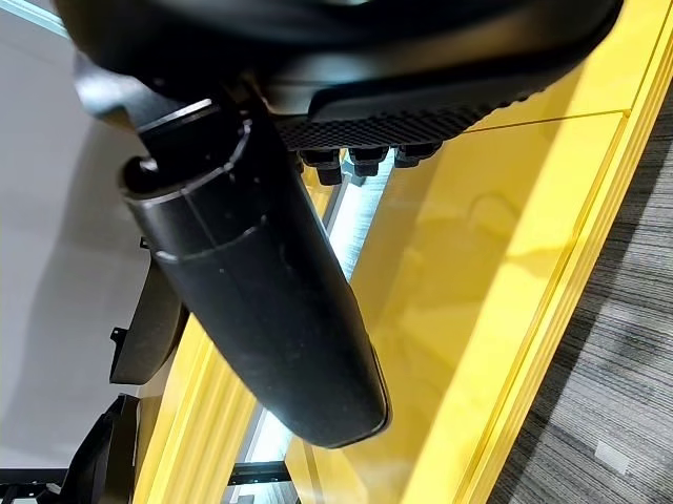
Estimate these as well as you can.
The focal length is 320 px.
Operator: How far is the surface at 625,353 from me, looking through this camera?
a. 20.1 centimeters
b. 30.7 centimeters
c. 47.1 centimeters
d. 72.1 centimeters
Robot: c
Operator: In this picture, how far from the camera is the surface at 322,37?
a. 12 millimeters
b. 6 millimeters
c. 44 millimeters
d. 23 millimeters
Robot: c
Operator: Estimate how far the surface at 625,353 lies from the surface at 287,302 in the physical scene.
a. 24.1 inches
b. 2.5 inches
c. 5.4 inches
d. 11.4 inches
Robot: a
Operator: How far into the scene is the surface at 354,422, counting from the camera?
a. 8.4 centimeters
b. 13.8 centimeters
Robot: a
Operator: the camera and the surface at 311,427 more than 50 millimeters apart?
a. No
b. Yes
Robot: b
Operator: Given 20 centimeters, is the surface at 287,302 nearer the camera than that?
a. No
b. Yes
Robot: b
